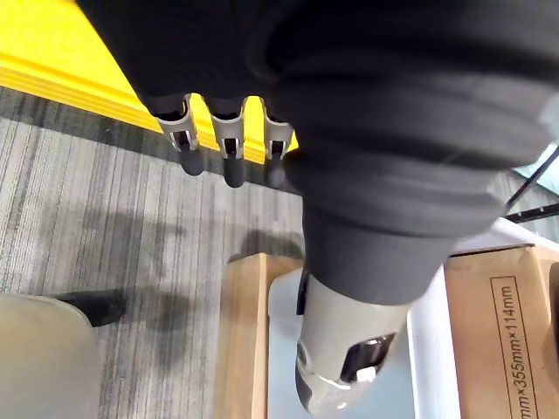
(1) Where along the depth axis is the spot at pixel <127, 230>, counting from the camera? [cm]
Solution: 55.4
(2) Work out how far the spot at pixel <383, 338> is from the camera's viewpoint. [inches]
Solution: 3.3
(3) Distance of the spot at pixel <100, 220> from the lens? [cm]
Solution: 53.4
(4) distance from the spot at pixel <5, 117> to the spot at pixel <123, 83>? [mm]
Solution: 278
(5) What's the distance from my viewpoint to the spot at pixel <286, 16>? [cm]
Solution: 5.6
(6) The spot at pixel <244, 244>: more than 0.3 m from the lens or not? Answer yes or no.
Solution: yes
